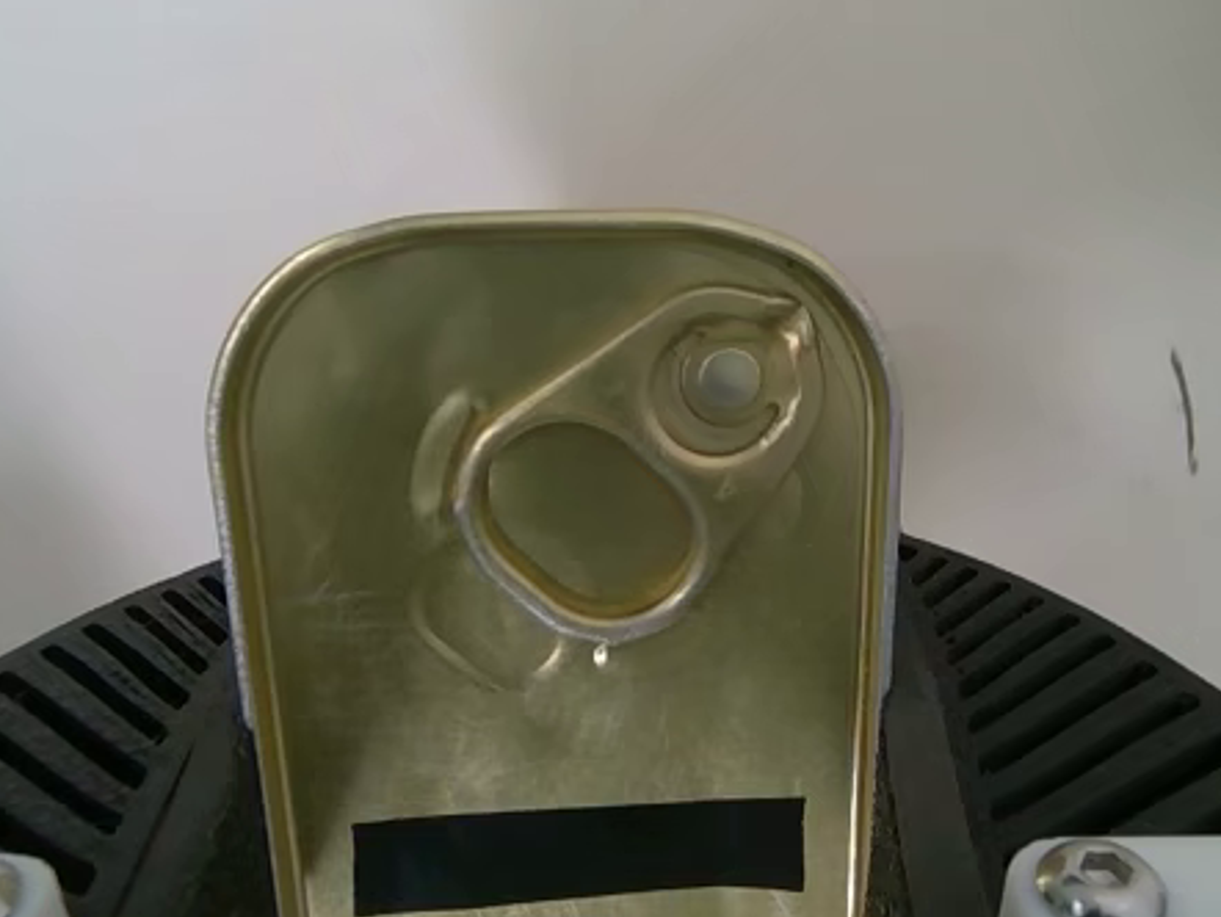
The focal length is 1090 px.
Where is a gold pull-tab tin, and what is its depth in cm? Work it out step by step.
Location: (553, 468)
Edge pixels: (244, 684), (882, 684)
Size in the image = 882 - 244 = 638 px
Actual size ≈ 5.2 cm
Depth = focal length · actual size / size in the image = 1090 · 5.2 / 638 = 8.9 cm
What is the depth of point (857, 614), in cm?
9.1
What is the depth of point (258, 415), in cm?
8.3
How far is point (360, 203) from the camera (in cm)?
18.9
